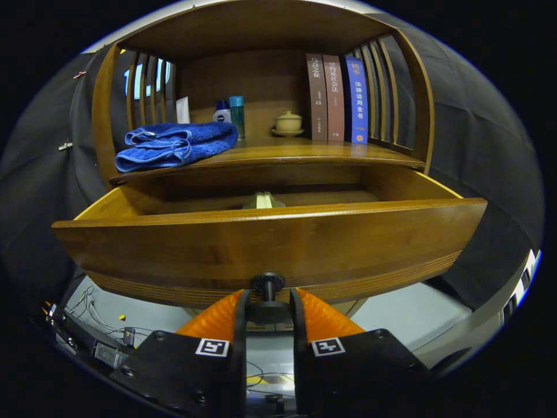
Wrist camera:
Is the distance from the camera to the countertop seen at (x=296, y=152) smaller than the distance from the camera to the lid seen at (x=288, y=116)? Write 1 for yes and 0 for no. 1
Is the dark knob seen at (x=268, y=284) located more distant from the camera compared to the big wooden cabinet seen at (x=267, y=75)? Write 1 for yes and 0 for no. 0
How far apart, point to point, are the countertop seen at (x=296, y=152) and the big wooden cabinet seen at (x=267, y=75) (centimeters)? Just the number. 39.3
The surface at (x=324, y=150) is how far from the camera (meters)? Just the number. 0.274
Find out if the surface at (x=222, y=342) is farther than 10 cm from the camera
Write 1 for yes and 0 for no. 0
